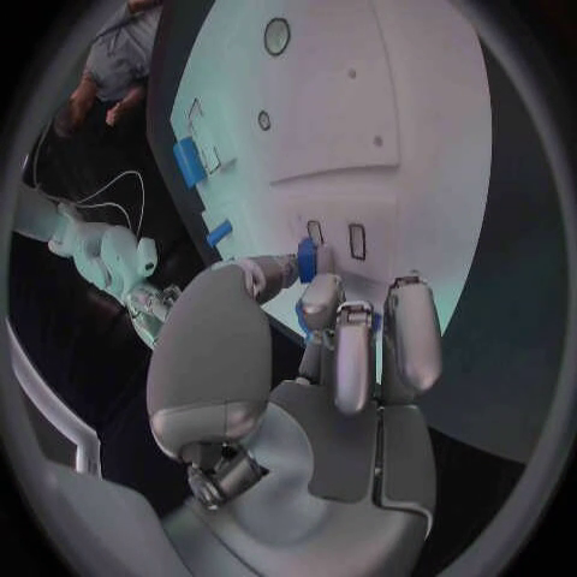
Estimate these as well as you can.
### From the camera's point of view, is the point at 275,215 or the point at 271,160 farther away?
The point at 275,215.

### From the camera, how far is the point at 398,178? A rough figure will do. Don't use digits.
Seventy-two millimetres.

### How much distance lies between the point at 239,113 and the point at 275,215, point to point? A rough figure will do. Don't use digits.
Eighty-eight millimetres.

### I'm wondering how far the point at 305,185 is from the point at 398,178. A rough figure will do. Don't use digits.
Sixty-nine millimetres.

